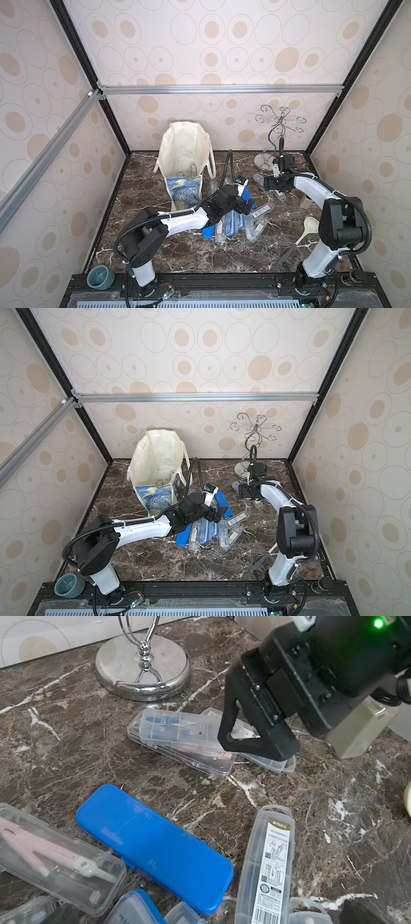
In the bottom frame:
Along the approach vector, what's the offset from the TCP to the smooth opaque blue plastic case located at (x=154, y=849)? Measure in centimeters. Round it. Return JSON.
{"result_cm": 12}
How far does the arm still need to advance before the fingertips are even with the white barcode label located at (x=268, y=877)? Measure in centimeters. Round it. Return JSON.
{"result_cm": 11}
Where does the smooth opaque blue plastic case located at (x=154, y=849) sit, left or right, with respect to the gripper? Return JSON.
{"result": "left"}
In this wrist-cam shot, is the pink compass located at (x=54, y=850) on the left or the right side of the fingers? Return JSON.
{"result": "left"}
How far is the pink compass located at (x=54, y=850) in front of your fingers, counting only the direction they point? Measure in centimeters. Round it. Return JSON.
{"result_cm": 12}
Give me the side offset to the white barcode label located at (x=268, y=877), measured from the fingertips. Measure in centimeters. Round it. Return JSON. Positive means right.
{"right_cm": 5}
